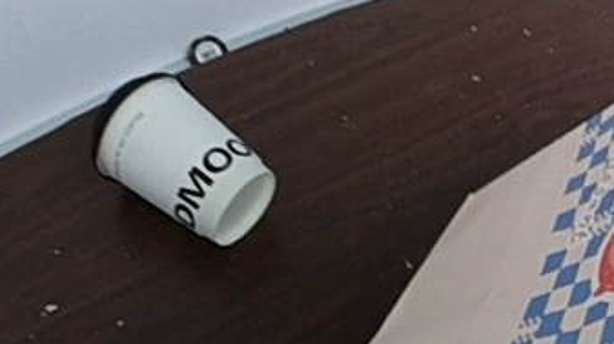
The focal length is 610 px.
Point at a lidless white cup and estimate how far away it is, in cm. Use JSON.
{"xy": [161, 142], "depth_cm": 37.7}
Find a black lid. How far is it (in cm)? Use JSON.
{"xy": [135, 84], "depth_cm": 38.8}
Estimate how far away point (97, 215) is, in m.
0.428
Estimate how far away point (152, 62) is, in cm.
54.2
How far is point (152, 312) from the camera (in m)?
0.388
